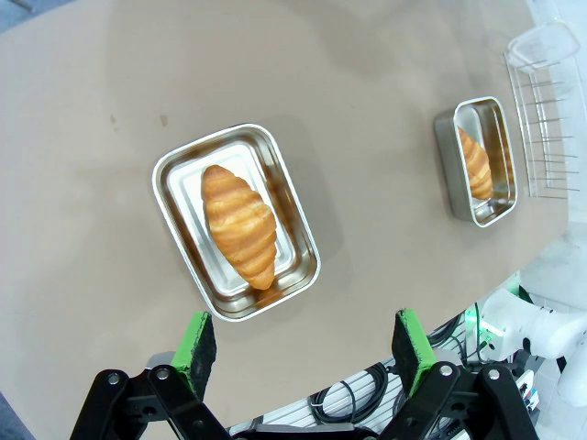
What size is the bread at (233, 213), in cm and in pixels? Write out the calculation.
Actual span: about 12.7 cm
Edge pixels: (203, 174), (274, 268)
Span in pixels = sqrt((274 - 203)^2 + (268 - 174)^2) = 118 px
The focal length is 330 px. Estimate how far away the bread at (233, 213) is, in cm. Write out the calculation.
Distance = focal length * actual span / span in pixels = 330 * 12.7 / 118 = 35.5 cm
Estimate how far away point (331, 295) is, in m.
0.427
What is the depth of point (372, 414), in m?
0.674
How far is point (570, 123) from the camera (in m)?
0.604
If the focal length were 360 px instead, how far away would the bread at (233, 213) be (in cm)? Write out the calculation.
Distance = focal length * actual span / span in pixels = 360 * 12.7 / 118 = 38.7 cm
